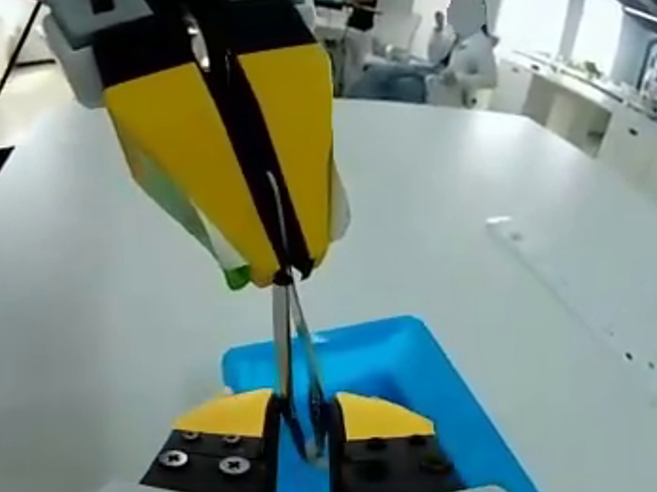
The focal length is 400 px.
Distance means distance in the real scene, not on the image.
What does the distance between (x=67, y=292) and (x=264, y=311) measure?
15.6cm

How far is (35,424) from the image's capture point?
17.3 centimetres

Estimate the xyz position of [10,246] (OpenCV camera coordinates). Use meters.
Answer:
(-0.287, 0.007, 0.280)

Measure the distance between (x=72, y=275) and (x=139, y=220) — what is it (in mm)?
94

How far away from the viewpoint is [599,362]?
0.295 metres

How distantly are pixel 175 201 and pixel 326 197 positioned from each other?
0.098ft

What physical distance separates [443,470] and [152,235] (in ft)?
1.067

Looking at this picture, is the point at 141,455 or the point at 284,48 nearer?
the point at 284,48

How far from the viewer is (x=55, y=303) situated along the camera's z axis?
0.249 metres

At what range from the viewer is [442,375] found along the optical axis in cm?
21.7

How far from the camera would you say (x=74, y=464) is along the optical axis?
16.5cm

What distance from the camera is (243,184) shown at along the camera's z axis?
7.2cm

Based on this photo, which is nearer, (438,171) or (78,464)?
(78,464)

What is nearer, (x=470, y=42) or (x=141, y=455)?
(x=141, y=455)

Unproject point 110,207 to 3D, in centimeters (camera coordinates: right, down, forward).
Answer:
(-21.7, -3.6, 35.9)

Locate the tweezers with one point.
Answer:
(290, 343)

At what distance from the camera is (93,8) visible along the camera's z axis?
3.08 inches

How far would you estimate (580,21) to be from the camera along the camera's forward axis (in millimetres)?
3937
